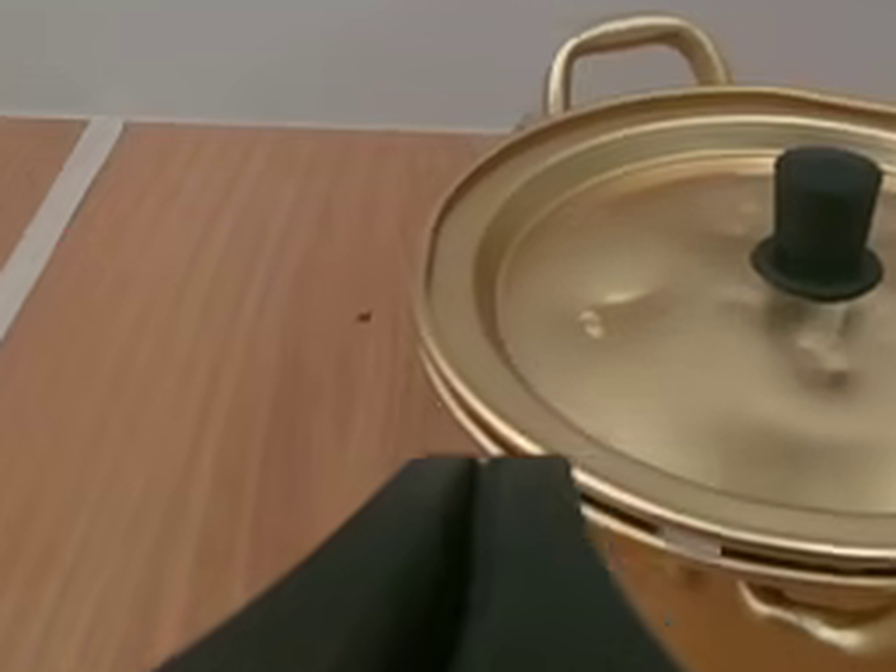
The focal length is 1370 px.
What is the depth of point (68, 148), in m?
0.470
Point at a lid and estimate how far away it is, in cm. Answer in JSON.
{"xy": [806, 327], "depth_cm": 27.1}
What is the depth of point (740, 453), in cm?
24.5
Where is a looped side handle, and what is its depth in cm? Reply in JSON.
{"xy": [635, 29], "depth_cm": 36.5}
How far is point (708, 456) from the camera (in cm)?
24.4
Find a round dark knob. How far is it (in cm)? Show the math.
Location: (813, 257)
Edges: (817, 148), (817, 299)
Span in the image = 299 - 148 = 151 px
Real span ≈ 3.1 cm
Depth = focal length · real span / span in the image = 1370 · 3.1 / 151 = 28.1 cm
